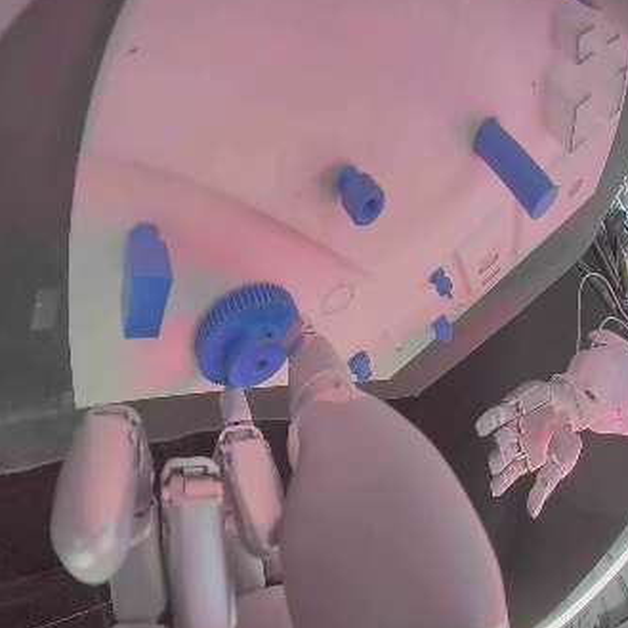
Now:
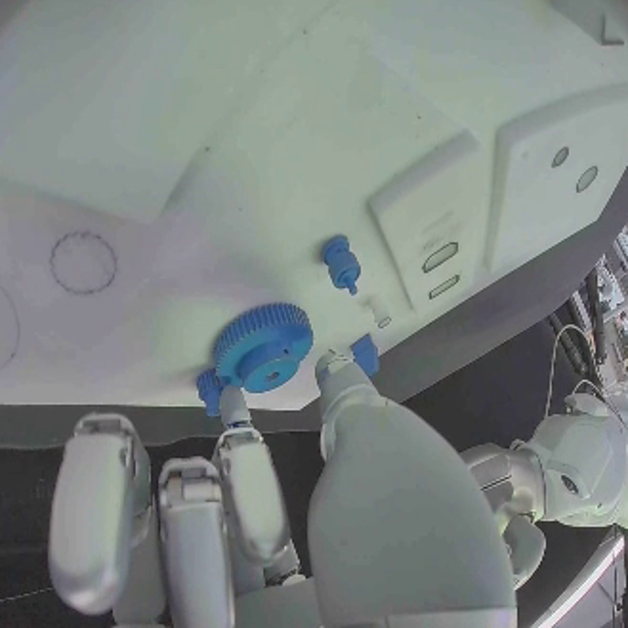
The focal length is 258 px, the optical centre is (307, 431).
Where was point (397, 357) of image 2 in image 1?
[462, 325]
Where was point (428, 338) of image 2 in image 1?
[480, 307]
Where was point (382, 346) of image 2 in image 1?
[451, 319]
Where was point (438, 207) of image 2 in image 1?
[488, 243]
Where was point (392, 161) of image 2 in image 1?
[467, 231]
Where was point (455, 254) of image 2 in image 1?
[497, 259]
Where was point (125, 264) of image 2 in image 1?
[353, 296]
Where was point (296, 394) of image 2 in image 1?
[393, 365]
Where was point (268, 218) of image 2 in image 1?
[415, 269]
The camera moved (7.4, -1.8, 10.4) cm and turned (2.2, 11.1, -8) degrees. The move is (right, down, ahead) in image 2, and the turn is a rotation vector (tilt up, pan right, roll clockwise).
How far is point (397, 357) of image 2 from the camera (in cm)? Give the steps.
In image 1: (462, 325)
Lens distortion: too large to triangulate
Depth ~ 30.5 cm
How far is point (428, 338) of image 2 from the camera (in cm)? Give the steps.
In image 1: (480, 307)
Lens distortion: too large to triangulate
Depth ~ 28.1 cm
